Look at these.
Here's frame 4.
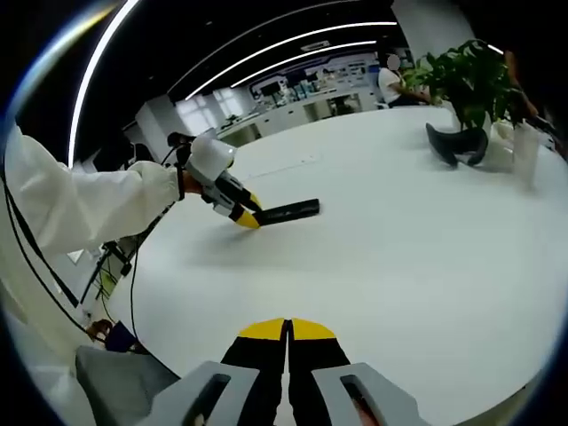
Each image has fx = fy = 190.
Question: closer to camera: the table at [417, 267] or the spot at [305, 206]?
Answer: The table at [417, 267], I think.

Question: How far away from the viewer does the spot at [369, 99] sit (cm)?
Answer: 182.1 centimetres or so.

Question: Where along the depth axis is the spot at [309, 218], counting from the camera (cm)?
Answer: Maybe 34.0 centimetres.

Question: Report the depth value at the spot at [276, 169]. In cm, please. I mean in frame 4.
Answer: The depth is 57.1 centimetres.

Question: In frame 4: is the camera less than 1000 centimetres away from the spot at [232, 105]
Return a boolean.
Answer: true

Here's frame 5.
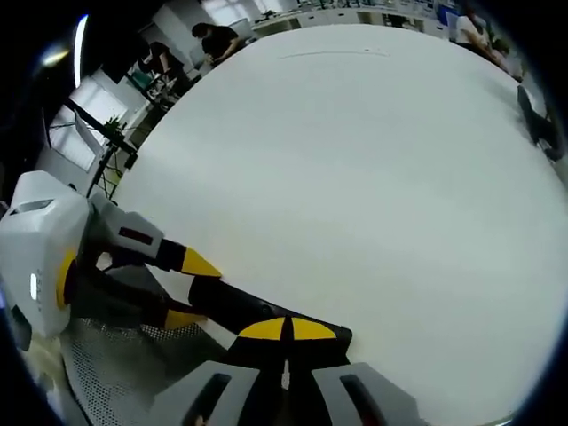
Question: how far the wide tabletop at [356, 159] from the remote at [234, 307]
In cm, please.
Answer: Approximately 17.4 centimetres.

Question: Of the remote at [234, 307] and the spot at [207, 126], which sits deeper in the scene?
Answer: That's the spot at [207, 126].

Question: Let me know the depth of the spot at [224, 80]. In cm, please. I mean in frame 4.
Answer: Its depth is about 347.1 centimetres.

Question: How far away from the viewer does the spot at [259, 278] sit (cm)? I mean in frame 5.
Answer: About 15.7 centimetres.

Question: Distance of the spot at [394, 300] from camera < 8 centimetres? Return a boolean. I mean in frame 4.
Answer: false

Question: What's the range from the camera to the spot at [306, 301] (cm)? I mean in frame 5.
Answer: Looks like 13.7 centimetres.

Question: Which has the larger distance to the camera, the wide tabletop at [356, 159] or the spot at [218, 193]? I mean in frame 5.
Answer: The spot at [218, 193] is farther.

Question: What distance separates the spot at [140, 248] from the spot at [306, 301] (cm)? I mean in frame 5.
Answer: Around 13.1 centimetres, point to point.

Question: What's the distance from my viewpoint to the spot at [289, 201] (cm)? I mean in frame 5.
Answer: The depth is 17.3 centimetres.

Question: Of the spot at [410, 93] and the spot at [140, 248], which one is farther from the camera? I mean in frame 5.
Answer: Probably the spot at [410, 93].

